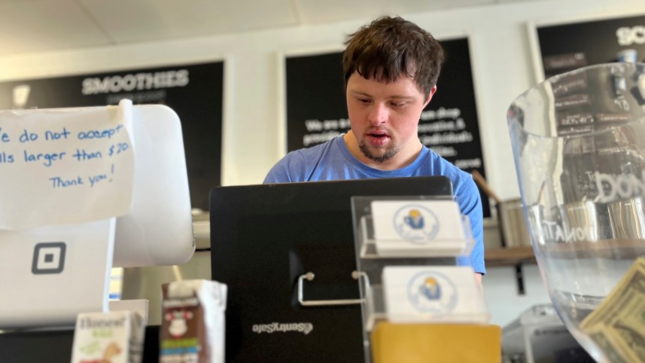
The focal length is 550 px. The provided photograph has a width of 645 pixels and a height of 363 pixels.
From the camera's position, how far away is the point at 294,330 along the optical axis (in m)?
0.69

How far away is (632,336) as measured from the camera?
0.52 meters

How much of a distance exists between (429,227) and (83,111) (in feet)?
1.61

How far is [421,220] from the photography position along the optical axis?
0.57 m

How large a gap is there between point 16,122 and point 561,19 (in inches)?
97.1

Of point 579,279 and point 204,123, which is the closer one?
point 579,279

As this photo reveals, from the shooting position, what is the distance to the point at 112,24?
275cm

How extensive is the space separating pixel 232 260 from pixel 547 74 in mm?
2203

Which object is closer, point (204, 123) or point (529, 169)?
point (529, 169)

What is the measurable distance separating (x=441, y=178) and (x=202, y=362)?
0.38 meters

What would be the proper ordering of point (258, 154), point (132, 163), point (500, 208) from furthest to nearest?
point (258, 154), point (500, 208), point (132, 163)

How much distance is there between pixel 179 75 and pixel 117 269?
123cm

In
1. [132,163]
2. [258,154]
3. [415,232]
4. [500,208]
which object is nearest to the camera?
[415,232]

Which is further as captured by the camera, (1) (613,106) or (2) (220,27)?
(2) (220,27)

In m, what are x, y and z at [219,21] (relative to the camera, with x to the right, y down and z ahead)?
(-0.51, -0.79, 2.74)

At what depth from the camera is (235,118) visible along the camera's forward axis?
2682 mm

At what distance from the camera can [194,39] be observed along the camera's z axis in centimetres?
286

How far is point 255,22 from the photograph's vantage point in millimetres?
2762

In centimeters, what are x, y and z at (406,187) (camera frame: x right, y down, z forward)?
(11, 1, 72)

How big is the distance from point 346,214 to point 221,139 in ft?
6.53

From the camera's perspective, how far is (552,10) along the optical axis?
2.61 m

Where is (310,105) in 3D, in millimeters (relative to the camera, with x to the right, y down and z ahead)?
(-57, -358, 2607)

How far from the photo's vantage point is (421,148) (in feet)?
4.59
